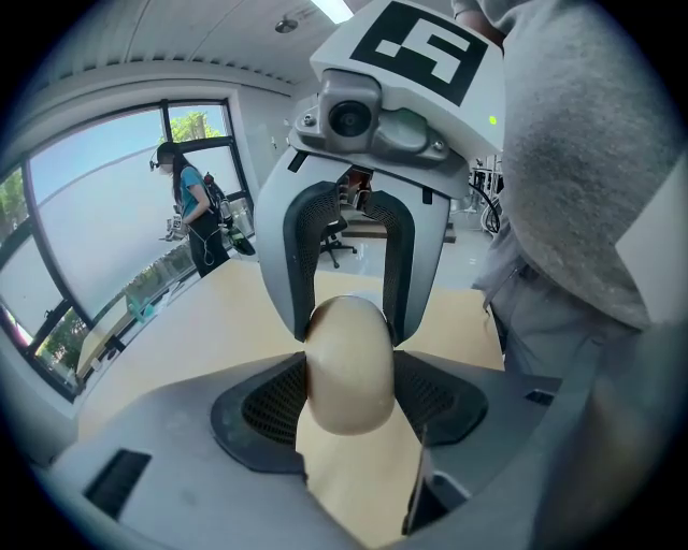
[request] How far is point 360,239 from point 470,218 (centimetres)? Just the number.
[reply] 190.6
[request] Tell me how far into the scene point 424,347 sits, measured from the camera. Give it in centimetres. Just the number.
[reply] 25.0
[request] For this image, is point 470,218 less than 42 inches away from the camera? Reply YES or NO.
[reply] NO
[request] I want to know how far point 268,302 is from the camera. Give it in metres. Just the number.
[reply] 0.408
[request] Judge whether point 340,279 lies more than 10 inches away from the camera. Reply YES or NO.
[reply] YES
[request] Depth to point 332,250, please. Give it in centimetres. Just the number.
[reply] 221.9
